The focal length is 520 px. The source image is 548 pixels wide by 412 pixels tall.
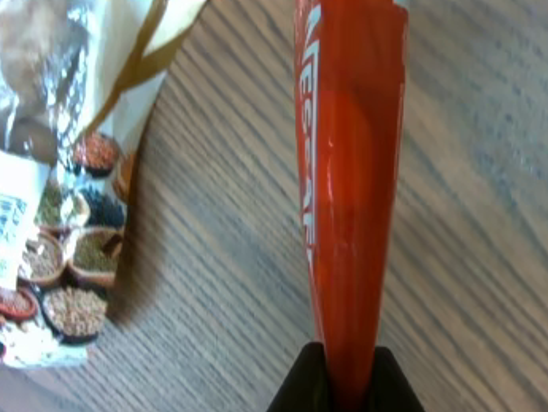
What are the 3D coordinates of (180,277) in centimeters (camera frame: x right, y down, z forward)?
(-3.1, 2.4, 18.5)

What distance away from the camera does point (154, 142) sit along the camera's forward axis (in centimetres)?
17.9

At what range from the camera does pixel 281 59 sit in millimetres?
163

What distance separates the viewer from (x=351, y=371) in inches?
2.94

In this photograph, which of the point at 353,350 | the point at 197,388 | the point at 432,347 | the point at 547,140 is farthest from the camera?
the point at 197,388

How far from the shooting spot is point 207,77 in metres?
0.170

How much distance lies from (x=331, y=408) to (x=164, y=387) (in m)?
0.128

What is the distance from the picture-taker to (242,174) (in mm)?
173

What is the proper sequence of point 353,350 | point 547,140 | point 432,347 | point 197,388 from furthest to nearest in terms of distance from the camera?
point 197,388
point 432,347
point 547,140
point 353,350

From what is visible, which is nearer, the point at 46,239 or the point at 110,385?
the point at 46,239

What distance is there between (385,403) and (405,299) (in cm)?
10.2

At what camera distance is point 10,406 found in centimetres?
21.1

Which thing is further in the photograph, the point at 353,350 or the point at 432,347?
the point at 432,347

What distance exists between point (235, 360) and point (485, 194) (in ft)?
0.334

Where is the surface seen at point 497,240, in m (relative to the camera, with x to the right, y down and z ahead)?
(0.071, 0.011, 0.156)

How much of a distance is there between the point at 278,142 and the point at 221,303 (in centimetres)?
5.9

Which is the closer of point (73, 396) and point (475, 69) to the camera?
point (475, 69)

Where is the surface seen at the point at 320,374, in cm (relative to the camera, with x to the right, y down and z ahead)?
(0.7, 2.6, 8.0)

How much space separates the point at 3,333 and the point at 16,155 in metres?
0.056

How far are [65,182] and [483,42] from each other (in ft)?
0.431

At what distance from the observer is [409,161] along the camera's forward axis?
15.8 cm

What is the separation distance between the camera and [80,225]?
0.540ft

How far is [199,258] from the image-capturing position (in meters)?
0.182
